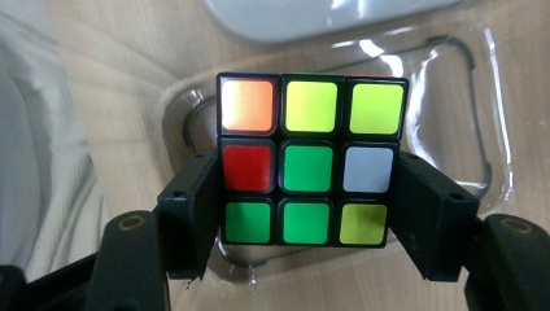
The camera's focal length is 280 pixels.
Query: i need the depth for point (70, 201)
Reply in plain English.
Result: 18.9 cm.
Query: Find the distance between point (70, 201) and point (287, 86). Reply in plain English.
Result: Straight line: 18.2 cm.
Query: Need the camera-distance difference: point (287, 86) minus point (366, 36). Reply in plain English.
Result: Around -7.0 cm, I think.
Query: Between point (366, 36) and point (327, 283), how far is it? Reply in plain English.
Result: Straight line: 15.0 cm.
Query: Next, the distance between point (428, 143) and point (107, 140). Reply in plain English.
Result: It comes to 18.7 cm.
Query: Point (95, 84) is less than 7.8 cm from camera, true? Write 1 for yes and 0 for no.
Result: 0
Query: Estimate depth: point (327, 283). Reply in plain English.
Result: Somewhere near 17.8 cm.
